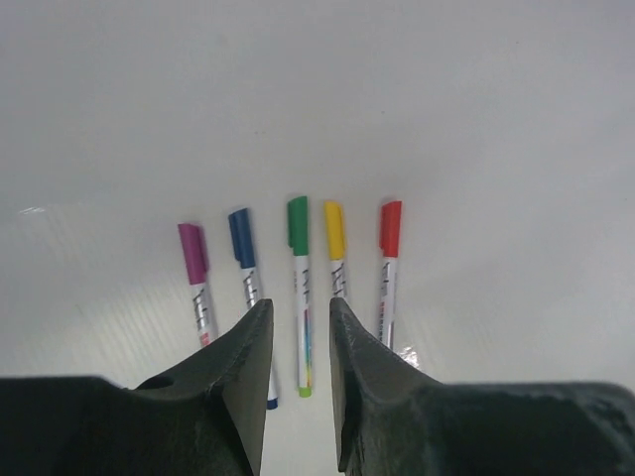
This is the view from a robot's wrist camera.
(1) How far back from the surface at 259,82 is the surface at 615,246 along the optical axis in centimeters?
Solution: Just about 4.7 centimeters.
(2) Could you estimate how far the surface at 175,243 is from the camera in centimeters?
Solution: I'd say 26.4 centimeters.
(3) what depth is the surface at 492,232 at
In centimeters, please.
Solution: The depth is 30.5 centimeters.
(4) Could you figure out which of the surface at 151,77 and the surface at 560,116 is farther away?
Solution: The surface at 560,116 is farther.
(5) What distance separates the surface at 313,21 from the camera in centimeters?
Solution: About 28.5 centimeters.
(6) what is distance between the surface at 175,243 and the surface at 560,116
In centimeters, please.
Solution: approx 32.2 centimeters
